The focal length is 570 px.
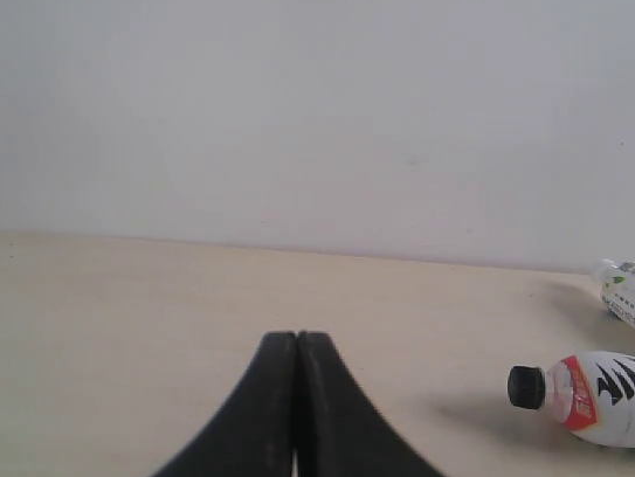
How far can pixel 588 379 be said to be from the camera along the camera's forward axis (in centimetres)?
41.3

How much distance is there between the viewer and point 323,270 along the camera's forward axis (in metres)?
0.68

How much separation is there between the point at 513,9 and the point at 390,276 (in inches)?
12.30

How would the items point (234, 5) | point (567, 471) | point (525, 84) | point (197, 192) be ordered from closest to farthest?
point (567, 471), point (234, 5), point (525, 84), point (197, 192)

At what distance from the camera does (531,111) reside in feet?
2.10

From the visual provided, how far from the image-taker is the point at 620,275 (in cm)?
62.4

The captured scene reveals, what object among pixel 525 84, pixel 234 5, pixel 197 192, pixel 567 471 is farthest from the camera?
pixel 197 192

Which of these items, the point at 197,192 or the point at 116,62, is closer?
the point at 116,62

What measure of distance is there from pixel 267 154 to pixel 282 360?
57.7 centimetres

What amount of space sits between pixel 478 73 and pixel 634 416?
368 mm

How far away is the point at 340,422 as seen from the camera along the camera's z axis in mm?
83

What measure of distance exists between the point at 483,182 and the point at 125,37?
0.43 m

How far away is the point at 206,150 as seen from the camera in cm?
66.0

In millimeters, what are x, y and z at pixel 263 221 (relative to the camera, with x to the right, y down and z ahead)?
(-67, -21, 708)

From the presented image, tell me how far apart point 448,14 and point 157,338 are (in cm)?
42.9

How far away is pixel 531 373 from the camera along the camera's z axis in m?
0.44

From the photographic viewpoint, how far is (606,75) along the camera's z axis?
24.44 inches

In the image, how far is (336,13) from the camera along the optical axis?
0.58 meters

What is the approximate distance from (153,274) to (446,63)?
0.39 m

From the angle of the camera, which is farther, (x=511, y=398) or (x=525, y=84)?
(x=525, y=84)

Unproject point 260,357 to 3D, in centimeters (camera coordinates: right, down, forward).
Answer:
(-1.0, 2.1, 10.3)

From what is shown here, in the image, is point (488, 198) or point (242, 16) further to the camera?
point (488, 198)

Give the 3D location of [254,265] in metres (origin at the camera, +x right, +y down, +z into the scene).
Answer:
(-0.075, 0.032, 0.677)
